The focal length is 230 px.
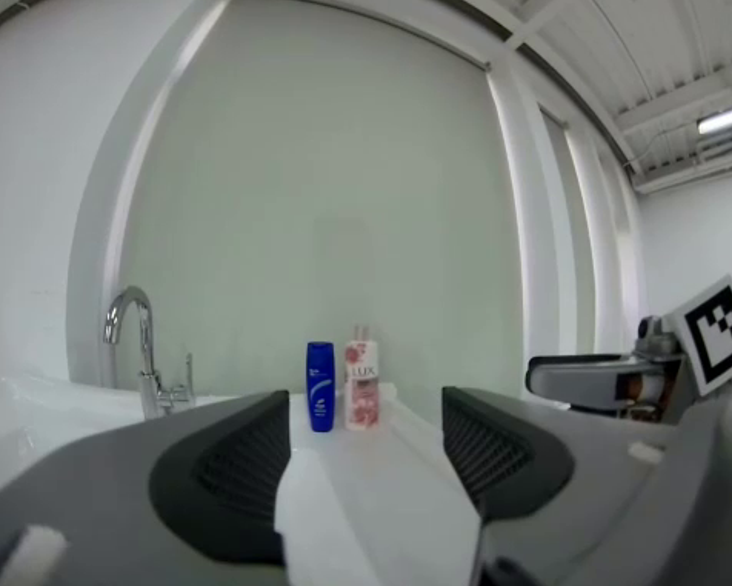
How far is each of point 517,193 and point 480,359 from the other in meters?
0.822

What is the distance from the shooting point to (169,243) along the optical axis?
0.494 m

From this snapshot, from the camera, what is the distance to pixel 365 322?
0.671 metres

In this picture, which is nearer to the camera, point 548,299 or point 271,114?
point 271,114

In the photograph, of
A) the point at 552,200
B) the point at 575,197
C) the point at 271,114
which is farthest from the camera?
the point at 575,197

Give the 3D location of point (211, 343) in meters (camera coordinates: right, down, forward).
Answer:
(-0.394, 0.133, 0.524)

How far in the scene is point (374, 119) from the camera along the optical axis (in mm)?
719

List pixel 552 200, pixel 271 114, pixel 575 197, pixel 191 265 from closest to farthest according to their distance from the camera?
1. pixel 191 265
2. pixel 271 114
3. pixel 552 200
4. pixel 575 197

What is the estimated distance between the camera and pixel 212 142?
533 mm

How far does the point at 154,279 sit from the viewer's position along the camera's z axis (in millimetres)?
478

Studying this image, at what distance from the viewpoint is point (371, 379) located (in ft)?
1.424

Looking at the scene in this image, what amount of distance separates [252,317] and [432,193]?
0.723 m

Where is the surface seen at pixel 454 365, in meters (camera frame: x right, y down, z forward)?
(0.312, 0.258, 0.776)

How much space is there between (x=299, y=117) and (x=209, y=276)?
1.869 feet

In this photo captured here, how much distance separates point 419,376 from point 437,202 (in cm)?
61.2

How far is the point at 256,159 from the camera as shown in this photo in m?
0.578

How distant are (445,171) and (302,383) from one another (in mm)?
897

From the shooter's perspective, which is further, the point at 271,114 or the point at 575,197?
the point at 575,197

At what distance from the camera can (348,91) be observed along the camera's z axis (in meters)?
0.690

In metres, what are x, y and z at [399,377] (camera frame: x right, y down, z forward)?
(0.103, 0.265, 0.700)

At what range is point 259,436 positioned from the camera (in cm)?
6.6

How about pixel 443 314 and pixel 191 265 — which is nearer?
pixel 191 265

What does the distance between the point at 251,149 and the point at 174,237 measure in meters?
0.334
